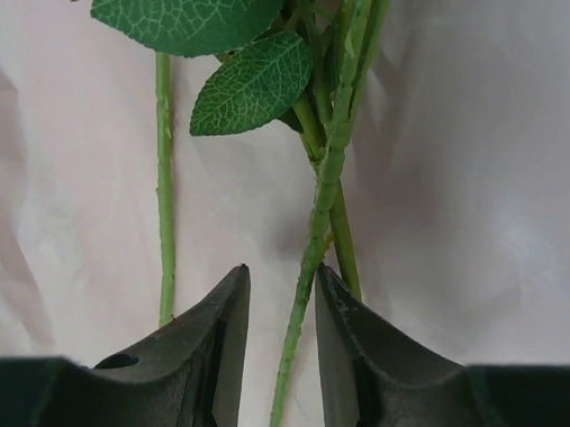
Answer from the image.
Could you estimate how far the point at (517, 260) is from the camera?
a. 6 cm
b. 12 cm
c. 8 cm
b

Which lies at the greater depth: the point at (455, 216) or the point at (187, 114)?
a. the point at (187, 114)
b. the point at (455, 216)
a

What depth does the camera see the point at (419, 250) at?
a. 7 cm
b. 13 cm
b

